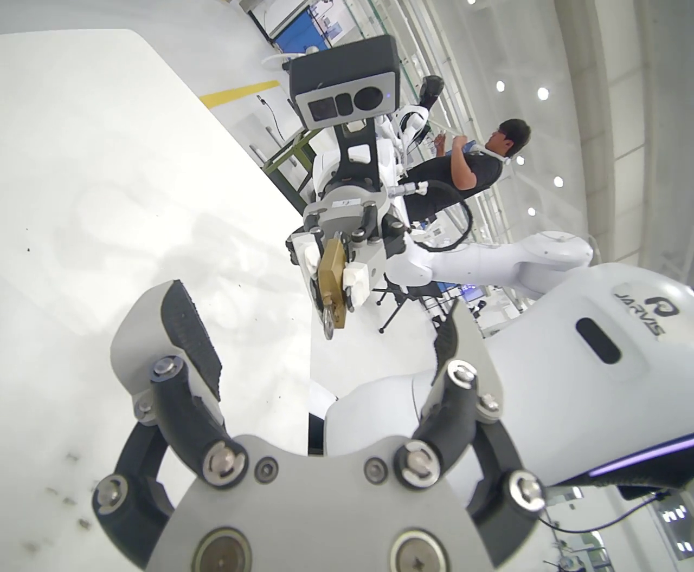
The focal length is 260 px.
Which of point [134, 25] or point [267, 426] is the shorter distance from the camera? Point [267, 426].
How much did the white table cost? The photo can't tell us what the table cost.
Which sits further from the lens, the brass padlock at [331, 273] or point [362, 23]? Point [362, 23].
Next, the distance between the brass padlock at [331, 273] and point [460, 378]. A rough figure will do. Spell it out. Seven centimetres.
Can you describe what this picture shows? A wrist camera's view of an open gripper in front of a white robot and its other arm, beside a white table, with a person in dark clothing in the background of a bright indoor space.
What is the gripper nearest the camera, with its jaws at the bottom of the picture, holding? Nothing, its jaws are open
